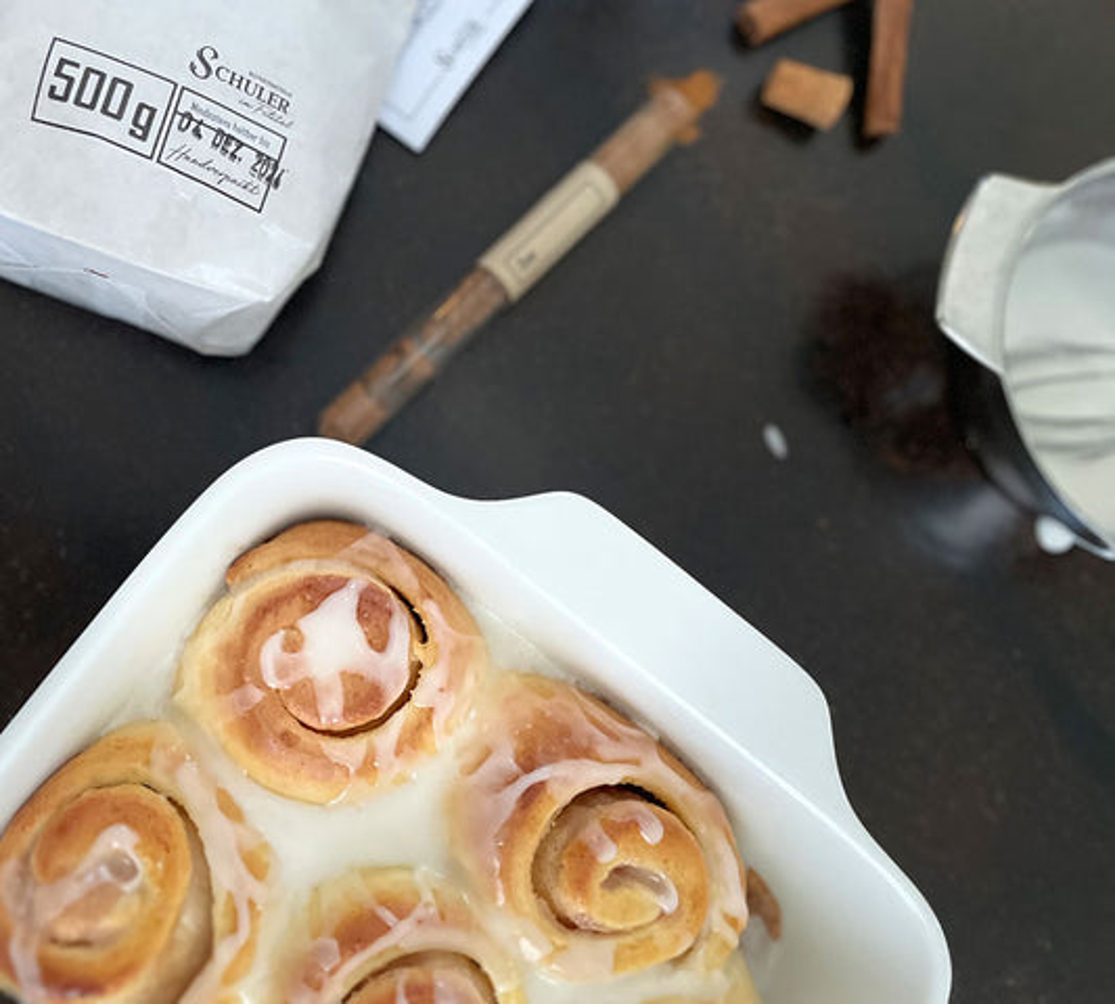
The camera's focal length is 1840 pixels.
Q: What's the depth of the paper bag label at x=168, y=118 in this frame? Tell me briefly.
A: The depth is 489 mm.
Q: Which is further off, the cinnamon roll at x=331, y=662 or the milk jug spout? Tell me briefly.
A: The milk jug spout is farther.
Q: Judging from the image, how far is the baking dish handle at x=670, y=632 from the paper bag label at x=168, y=118? Tell me briefly.
A: About 191 mm, straight-line.
Q: is pixel x=975, y=833 more distant from the lens than the baking dish handle at x=670, y=632
Answer yes or no.
A: Yes.
Q: Guess how far pixel x=398, y=783 is from the lens. Tell me briefly.
A: Roughly 460 mm.
Q: I need to know if pixel x=984, y=693 is closer than 1400 mm to the camera. Answer yes or no.
A: Yes.
Q: What is the distance between the camera and pixel x=793, y=74? Tell me briefly.
A: Estimated at 572 mm.
